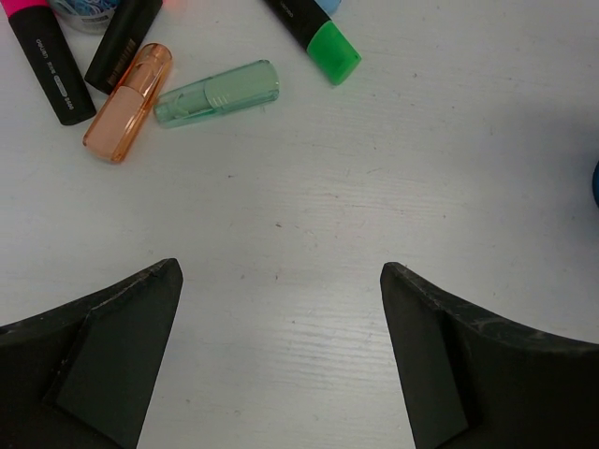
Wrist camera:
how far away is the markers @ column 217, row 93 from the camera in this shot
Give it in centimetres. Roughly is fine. About 24 cm.
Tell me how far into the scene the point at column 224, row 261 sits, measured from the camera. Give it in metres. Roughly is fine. About 0.25 m.
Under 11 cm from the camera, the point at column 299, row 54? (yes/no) No.
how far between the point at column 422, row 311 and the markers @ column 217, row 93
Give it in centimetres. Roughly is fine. About 20 cm.
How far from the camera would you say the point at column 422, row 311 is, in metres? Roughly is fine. About 0.10 m.
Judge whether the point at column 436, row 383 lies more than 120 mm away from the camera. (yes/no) No.
